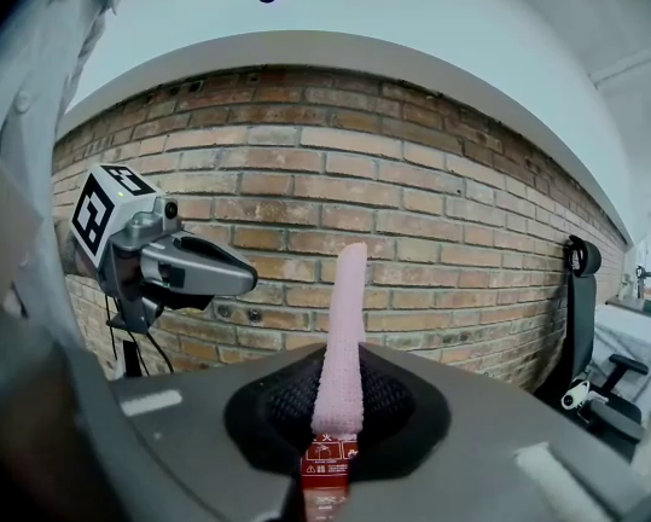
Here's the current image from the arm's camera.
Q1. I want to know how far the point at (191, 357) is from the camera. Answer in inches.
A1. 16.6

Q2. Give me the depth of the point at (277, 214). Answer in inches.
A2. 15.1

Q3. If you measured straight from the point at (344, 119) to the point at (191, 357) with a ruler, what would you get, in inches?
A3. 28.7

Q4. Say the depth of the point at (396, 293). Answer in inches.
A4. 16.1

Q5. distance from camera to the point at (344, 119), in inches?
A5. 14.1

